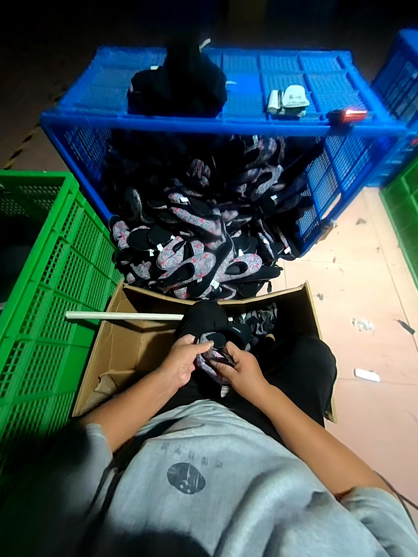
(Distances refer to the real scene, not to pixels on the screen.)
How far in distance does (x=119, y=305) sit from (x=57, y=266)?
0.242 meters

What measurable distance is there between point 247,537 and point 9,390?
0.569 meters

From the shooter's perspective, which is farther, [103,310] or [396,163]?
[396,163]

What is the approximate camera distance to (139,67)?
2.368 feet

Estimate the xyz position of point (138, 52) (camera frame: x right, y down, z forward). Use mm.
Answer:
(-285, -908, 760)

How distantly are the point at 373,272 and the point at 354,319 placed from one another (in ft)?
1.477

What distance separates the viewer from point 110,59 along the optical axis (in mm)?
730

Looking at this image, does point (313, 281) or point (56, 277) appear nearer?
point (56, 277)

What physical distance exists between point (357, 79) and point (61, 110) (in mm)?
985

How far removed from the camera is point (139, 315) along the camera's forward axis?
2.371 ft

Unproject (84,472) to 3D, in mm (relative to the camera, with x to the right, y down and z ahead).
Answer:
(-144, 225, 219)

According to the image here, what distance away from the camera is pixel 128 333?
81.9 centimetres

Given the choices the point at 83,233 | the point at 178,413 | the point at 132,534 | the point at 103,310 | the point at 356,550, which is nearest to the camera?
the point at 132,534

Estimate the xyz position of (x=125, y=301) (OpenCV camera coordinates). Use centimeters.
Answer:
(-33.4, 9.4, 75.6)

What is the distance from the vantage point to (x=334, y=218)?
0.814m

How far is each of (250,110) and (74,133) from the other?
59.0 centimetres

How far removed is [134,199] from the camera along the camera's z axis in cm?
76.4

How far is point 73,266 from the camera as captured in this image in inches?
25.19

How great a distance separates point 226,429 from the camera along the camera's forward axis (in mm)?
320

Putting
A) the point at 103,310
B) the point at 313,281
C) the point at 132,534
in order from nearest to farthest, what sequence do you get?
the point at 132,534, the point at 103,310, the point at 313,281

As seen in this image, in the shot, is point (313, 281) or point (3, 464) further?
point (313, 281)

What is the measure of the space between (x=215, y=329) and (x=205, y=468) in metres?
0.285

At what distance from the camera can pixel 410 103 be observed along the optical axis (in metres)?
1.115
